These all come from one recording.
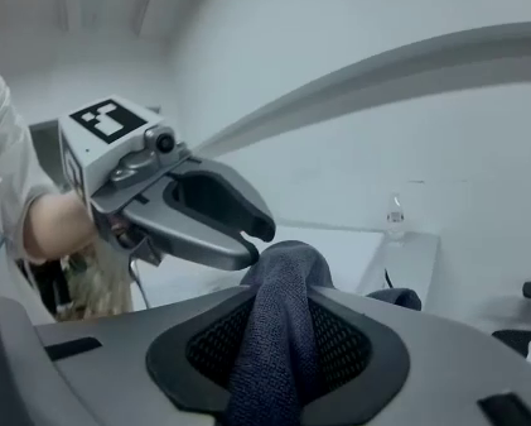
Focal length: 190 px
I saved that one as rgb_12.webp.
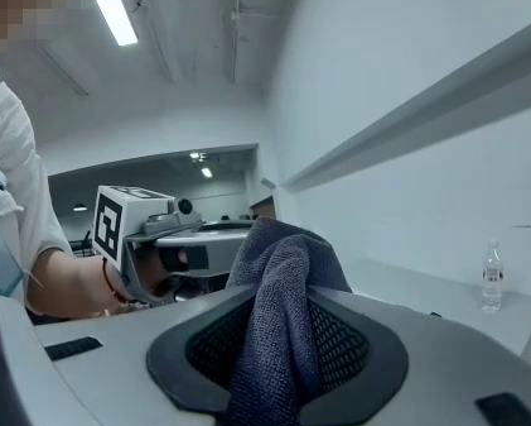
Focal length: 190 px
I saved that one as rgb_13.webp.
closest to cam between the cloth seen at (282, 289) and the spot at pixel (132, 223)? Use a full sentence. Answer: Of the cloth seen at (282, 289) and the spot at pixel (132, 223), the one in front from the camera's view is the cloth seen at (282, 289).
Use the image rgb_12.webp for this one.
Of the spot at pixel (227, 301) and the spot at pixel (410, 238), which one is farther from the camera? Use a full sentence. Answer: Checking the spot at pixel (410, 238) against the spot at pixel (227, 301), the farther from the camera turns out to be the spot at pixel (410, 238).
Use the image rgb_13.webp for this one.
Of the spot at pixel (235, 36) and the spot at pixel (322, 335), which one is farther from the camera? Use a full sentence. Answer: Of the spot at pixel (322, 335) and the spot at pixel (235, 36), the more distant from the viewpoint is the spot at pixel (235, 36).
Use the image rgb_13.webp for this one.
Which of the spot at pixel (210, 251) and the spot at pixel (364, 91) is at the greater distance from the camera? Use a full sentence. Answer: Seen from the camera, of the spot at pixel (210, 251) and the spot at pixel (364, 91) the further one is the spot at pixel (364, 91).
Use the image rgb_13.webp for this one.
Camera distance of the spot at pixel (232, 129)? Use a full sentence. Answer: The spot at pixel (232, 129) is at a depth of 253.7 centimeters.
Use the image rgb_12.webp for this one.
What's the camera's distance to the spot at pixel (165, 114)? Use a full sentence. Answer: Judging by eye, the spot at pixel (165, 114) is 211.2 centimeters from the camera.
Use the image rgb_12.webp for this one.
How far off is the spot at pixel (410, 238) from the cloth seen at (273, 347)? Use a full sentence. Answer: The direct distance between the cloth seen at (273, 347) and the spot at pixel (410, 238) works out to 85.3 centimeters.
